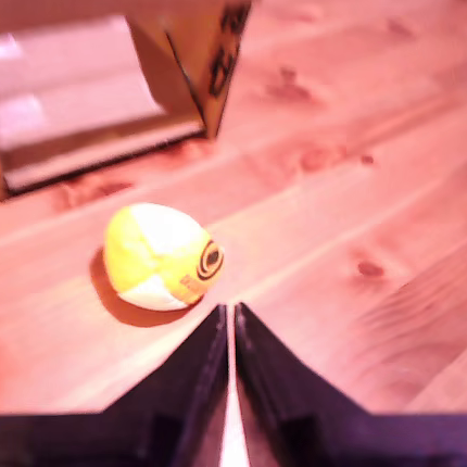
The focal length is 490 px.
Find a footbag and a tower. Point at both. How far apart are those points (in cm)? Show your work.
Footbag: pixel (160, 256), depth ≈ 21.9 cm
Tower: pixel (76, 55), depth ≈ 30.7 cm
Offset across the image ≈ 13.2 cm
Depth offset = 30.7 - 21.9 = 8.8 cm
Distance = √(offset across the image² + depth offset²) = √(13.2² + 8.8²) = 15.9 cm
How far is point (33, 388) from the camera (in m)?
0.218
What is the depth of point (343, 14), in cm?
50.3
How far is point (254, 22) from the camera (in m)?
0.458
